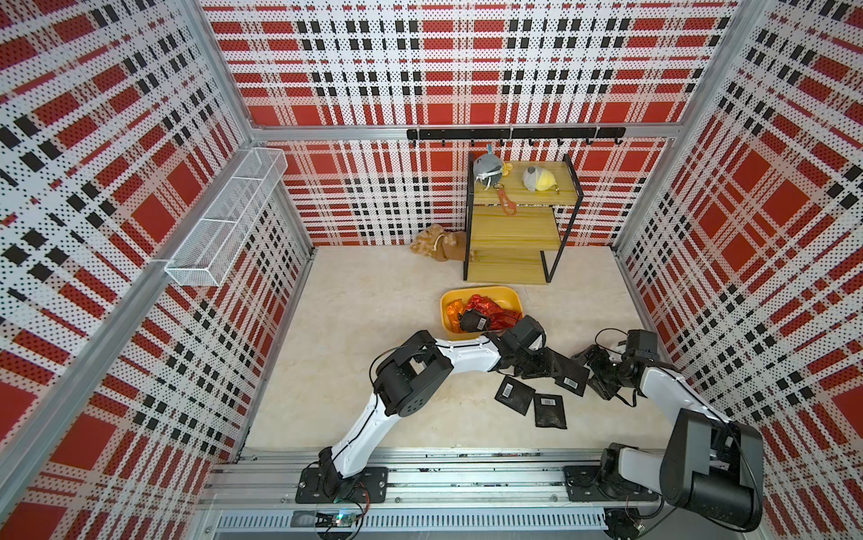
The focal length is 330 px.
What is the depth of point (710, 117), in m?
0.85
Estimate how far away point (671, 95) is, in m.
0.86
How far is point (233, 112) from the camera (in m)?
0.85
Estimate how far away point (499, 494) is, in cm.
74.3
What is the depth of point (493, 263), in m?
1.19
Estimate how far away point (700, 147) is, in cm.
88.7
